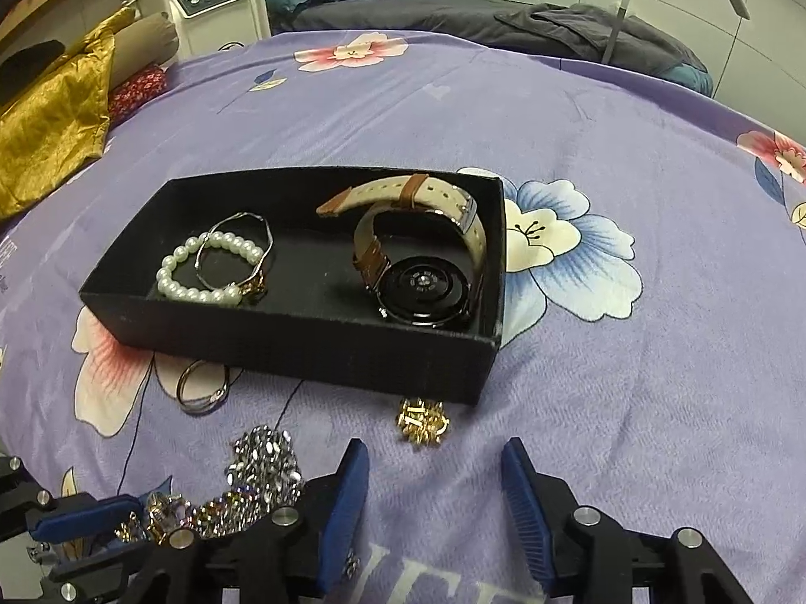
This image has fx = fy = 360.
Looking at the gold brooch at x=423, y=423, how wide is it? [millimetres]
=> Best guess: 19 millimetres.
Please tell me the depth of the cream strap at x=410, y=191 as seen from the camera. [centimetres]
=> Looks like 11.5 centimetres.
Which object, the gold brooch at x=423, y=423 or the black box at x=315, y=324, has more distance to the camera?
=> The more distant is the gold brooch.
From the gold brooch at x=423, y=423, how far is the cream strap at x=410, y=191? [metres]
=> It's about 0.082 metres.
